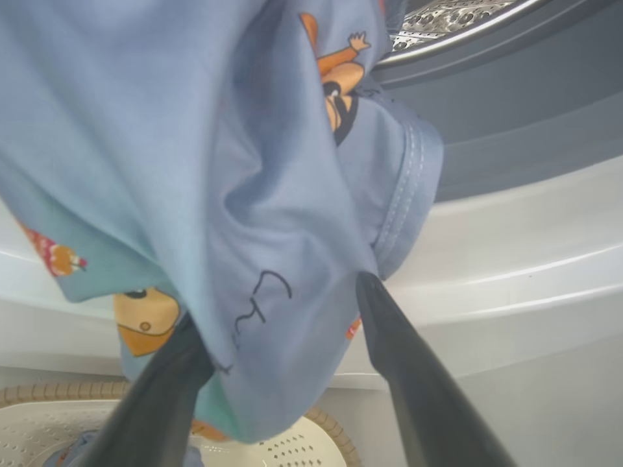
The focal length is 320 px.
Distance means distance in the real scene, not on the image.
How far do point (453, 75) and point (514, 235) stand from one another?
0.08m

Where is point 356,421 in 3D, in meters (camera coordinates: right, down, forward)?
(0.055, 0.233, 0.400)

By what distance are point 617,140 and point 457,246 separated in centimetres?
7.0

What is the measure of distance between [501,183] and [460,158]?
20mm

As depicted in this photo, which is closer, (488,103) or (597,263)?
(488,103)

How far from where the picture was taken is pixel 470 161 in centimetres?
11.0

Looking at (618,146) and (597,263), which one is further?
(597,263)

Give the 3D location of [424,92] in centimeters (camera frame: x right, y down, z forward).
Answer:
(5.0, -6.3, 14.2)

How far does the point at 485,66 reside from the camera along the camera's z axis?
5.10 inches

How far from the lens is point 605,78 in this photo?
92 mm

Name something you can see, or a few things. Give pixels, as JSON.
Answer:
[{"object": "drum", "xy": [451, 15]}]

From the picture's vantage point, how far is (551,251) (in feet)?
0.51

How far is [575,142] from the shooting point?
10.0 centimetres

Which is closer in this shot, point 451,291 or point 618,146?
point 618,146

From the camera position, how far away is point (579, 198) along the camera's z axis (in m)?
0.13

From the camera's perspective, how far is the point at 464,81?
0.13 metres

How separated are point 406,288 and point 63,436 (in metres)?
0.28

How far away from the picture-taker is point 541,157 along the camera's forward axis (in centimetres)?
10.5
